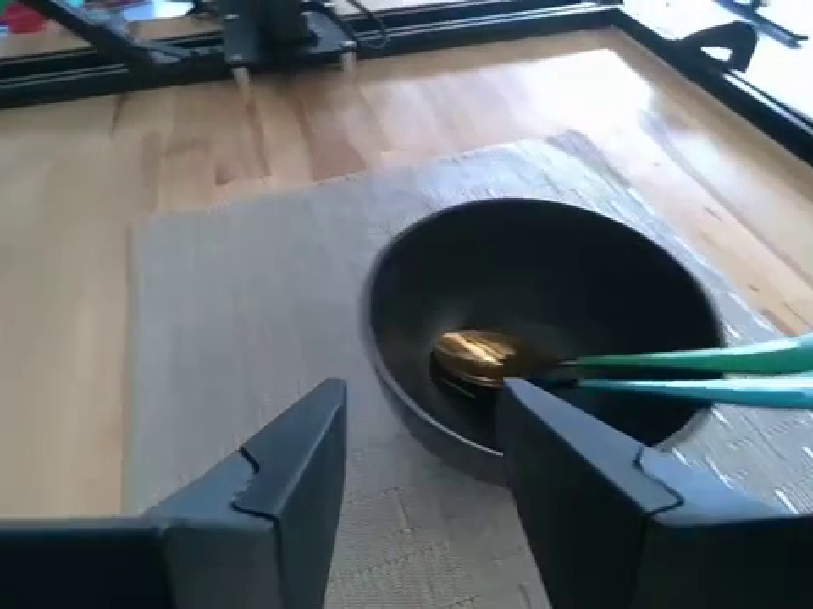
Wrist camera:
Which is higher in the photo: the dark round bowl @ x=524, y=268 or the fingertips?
the dark round bowl @ x=524, y=268
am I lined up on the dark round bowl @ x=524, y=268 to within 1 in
no
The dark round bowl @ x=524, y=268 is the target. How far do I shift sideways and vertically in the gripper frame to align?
right 2.6 in / down 1.1 in
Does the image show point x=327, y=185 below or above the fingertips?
above
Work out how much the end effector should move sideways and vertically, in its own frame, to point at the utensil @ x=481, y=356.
right 1.6 in / down 2.5 in
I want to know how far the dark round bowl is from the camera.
11.5 in
